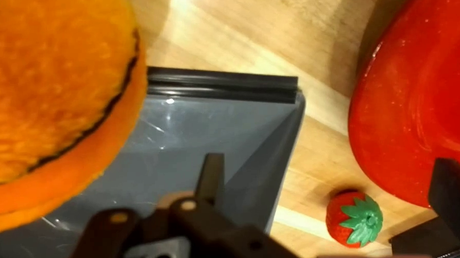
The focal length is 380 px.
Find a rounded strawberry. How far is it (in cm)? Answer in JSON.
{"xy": [353, 220], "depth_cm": 28.3}
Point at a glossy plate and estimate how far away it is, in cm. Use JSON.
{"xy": [449, 80], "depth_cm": 20.6}
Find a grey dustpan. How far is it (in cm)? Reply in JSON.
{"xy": [187, 139], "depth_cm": 24.7}
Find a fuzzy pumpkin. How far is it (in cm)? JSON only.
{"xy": [33, 76], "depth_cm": 10.9}
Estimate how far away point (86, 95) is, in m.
0.121
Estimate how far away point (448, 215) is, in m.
0.145
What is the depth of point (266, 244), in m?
0.089
